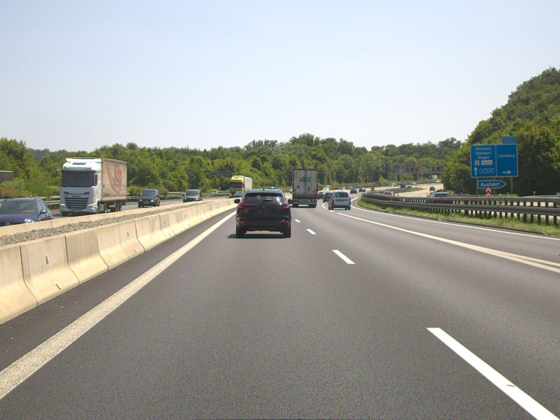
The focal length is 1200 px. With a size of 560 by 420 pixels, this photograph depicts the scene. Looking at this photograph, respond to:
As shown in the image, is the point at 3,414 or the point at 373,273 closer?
the point at 3,414

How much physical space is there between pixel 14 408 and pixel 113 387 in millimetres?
1023

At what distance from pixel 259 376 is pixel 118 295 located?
7778 millimetres

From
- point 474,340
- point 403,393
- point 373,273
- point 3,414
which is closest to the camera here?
point 3,414

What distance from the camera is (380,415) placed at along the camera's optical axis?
8284 mm

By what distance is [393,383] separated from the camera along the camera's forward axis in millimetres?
9685

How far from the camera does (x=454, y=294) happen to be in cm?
1797

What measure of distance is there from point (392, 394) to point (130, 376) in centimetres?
227

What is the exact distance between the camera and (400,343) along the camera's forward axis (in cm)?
1233

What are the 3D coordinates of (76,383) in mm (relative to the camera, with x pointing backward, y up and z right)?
(-9551, -1374, -1624)

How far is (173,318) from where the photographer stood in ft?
47.0

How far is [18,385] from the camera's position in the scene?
9543mm

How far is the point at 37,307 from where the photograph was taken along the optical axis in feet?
49.1

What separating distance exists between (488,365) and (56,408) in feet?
13.4

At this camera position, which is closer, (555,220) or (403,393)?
(403,393)

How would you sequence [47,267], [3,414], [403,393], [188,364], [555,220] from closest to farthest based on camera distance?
[3,414], [403,393], [188,364], [47,267], [555,220]

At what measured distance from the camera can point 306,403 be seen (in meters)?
8.89

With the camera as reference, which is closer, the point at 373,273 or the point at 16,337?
the point at 16,337

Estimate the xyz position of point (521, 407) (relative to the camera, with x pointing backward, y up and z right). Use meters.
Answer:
(-8.59, -1.40, 1.73)

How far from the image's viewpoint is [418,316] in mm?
14909

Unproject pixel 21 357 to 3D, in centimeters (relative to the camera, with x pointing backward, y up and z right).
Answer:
(-1117, -136, -241)

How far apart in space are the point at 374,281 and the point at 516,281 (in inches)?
94.6

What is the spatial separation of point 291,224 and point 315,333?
972 inches
